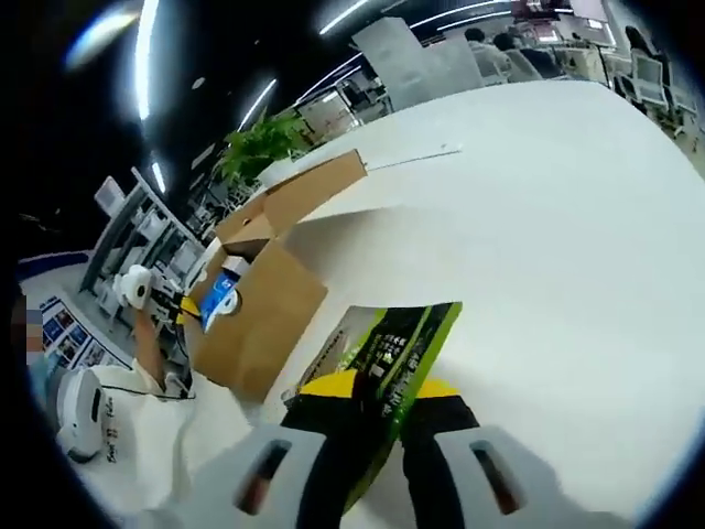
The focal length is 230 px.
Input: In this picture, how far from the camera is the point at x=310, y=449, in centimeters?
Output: 5 centimeters
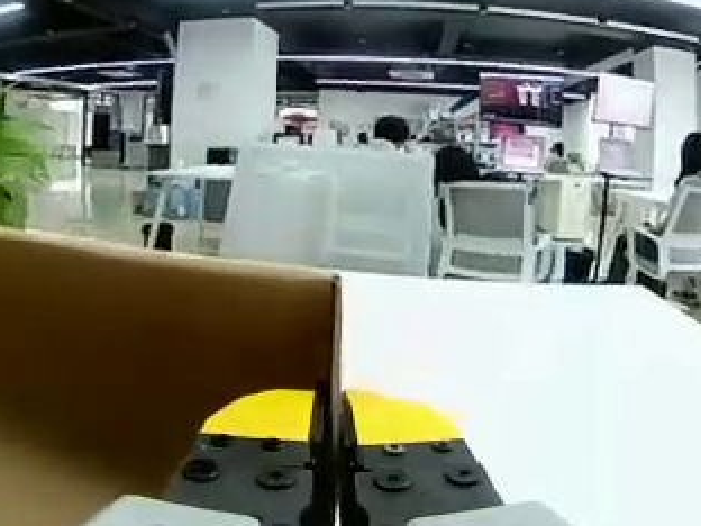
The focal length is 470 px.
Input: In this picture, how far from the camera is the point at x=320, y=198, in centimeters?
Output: 103 centimeters
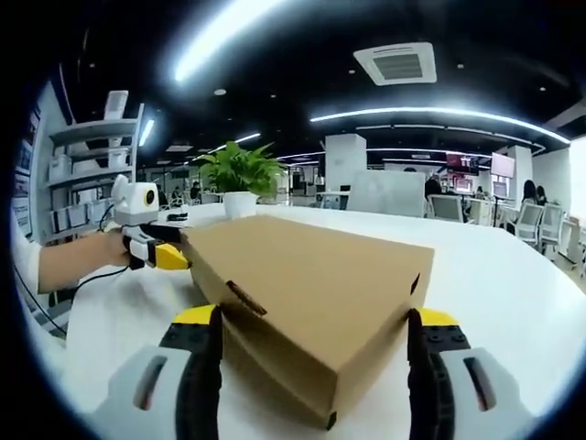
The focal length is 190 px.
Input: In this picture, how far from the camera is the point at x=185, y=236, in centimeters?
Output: 20 centimeters
